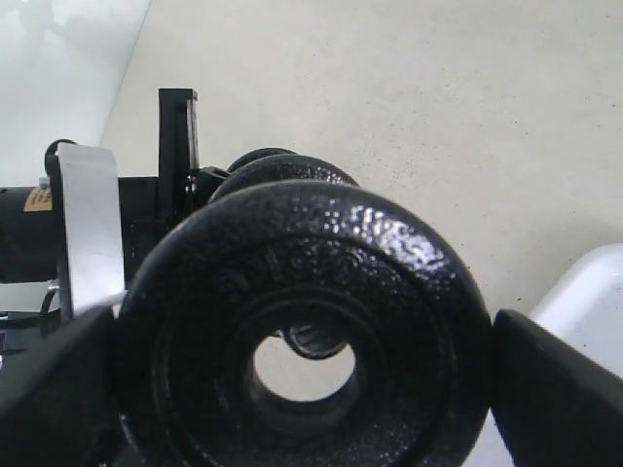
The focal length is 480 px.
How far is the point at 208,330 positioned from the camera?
93 millimetres

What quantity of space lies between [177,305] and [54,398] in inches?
0.96

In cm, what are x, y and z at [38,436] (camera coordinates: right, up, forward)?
(-4.1, -3.4, 7.3)

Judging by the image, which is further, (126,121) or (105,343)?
(126,121)

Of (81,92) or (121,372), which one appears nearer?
(121,372)

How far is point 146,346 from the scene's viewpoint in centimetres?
9.3

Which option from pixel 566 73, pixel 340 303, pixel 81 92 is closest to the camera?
pixel 340 303

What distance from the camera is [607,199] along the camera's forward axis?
269 millimetres

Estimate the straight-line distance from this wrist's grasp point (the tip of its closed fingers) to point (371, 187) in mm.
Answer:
284

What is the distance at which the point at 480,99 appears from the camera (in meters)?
0.34

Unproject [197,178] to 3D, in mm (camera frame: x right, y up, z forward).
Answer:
(-58, 17, 247)

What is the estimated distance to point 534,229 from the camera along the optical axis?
0.29 metres

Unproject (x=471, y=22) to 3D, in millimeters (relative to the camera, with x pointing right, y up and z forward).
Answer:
(120, 140, 359)

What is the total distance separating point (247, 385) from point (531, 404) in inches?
2.03

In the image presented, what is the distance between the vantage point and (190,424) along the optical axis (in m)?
0.10

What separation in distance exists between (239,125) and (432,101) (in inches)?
10.39

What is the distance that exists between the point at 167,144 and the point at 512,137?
21.7 centimetres

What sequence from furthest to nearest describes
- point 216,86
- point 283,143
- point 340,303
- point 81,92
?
point 81,92 → point 216,86 → point 283,143 → point 340,303

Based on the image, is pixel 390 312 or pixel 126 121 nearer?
pixel 390 312

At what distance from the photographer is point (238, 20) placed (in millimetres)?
618

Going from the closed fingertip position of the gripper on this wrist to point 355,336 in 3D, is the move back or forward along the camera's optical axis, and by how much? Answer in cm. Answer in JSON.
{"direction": "back", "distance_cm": 2.6}

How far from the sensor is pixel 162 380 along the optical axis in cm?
9.4

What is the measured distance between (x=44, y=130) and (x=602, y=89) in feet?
2.71

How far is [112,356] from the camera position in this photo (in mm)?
96

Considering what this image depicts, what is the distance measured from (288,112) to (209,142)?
0.494 ft

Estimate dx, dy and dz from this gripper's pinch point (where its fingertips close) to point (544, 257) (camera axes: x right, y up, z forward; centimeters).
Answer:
(13.9, 0.5, 16.6)

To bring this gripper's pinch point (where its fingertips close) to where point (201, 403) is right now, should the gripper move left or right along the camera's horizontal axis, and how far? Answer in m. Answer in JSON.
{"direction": "left", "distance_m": 0.021}
